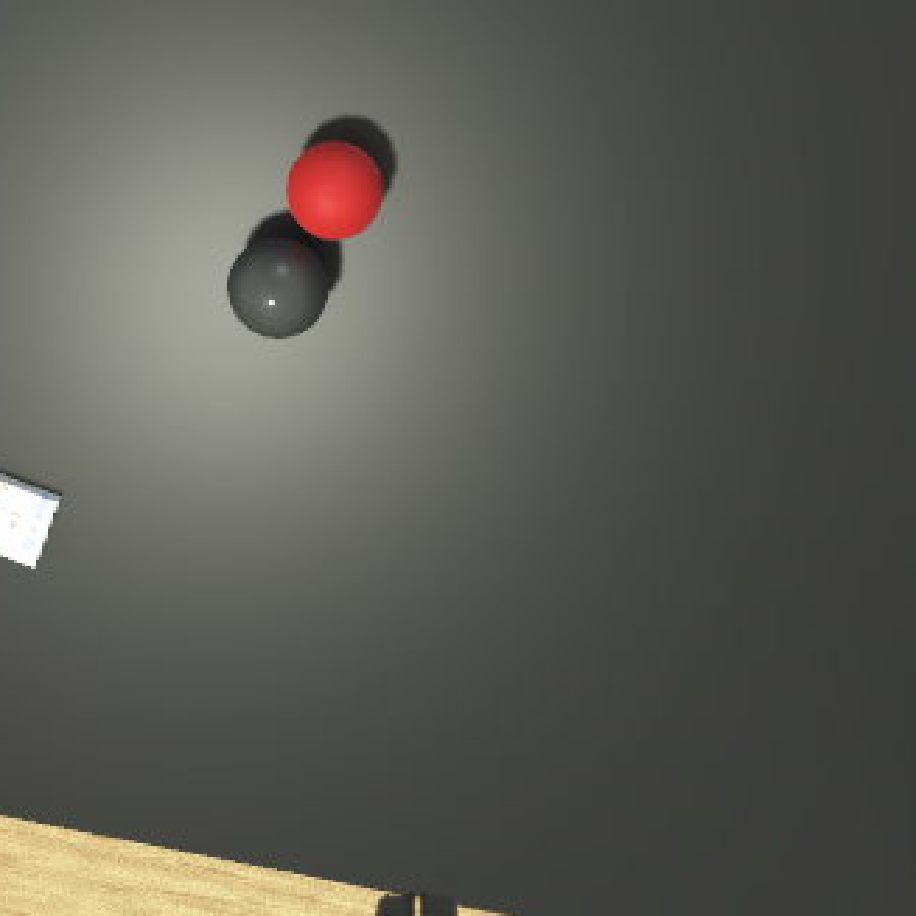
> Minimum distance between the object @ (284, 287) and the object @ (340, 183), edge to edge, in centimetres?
0.7
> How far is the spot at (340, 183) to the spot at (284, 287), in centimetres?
4.8
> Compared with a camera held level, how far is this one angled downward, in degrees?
65
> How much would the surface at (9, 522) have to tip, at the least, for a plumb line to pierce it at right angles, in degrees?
0
